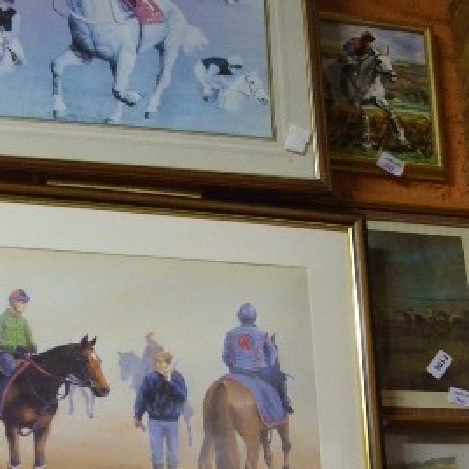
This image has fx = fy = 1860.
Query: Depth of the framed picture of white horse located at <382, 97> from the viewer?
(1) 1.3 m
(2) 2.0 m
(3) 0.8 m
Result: (2)
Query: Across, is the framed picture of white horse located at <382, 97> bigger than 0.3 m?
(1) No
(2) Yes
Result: (1)
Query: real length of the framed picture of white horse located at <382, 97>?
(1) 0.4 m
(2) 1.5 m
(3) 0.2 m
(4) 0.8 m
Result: (3)
